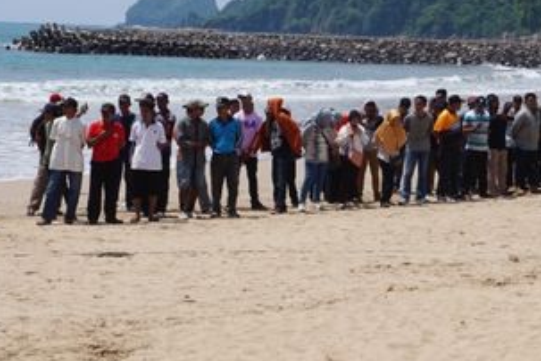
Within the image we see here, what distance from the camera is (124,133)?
49.1 ft

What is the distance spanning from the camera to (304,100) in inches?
1667

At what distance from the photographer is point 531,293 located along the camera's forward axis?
32.6ft

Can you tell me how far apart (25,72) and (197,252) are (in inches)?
2110

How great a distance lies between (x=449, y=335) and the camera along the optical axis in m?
8.53

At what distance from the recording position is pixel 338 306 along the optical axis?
31.8 ft

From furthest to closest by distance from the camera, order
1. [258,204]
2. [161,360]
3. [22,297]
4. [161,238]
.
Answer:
1. [258,204]
2. [161,238]
3. [22,297]
4. [161,360]

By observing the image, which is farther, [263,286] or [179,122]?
[179,122]

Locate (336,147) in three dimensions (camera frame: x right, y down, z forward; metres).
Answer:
(0.87, -0.44, 16.85)

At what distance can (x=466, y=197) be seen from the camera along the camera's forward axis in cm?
1788

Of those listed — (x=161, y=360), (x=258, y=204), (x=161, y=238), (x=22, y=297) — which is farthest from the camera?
(x=258, y=204)

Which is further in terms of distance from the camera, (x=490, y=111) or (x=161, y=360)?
(x=490, y=111)

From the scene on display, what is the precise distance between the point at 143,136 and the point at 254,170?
1826mm

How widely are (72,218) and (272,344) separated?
6.98m

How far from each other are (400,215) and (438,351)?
7.80 m

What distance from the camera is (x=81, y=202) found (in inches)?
706

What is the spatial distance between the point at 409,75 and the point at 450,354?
2564 inches

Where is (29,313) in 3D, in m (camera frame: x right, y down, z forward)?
(-1.78, 0.98, 9.64)

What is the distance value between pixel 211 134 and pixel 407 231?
3038mm

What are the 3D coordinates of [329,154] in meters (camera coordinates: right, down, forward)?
(0.78, -0.34, 16.84)

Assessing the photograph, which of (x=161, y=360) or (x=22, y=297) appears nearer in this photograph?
(x=161, y=360)

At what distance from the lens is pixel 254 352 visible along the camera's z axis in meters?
8.27

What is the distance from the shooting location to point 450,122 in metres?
17.5
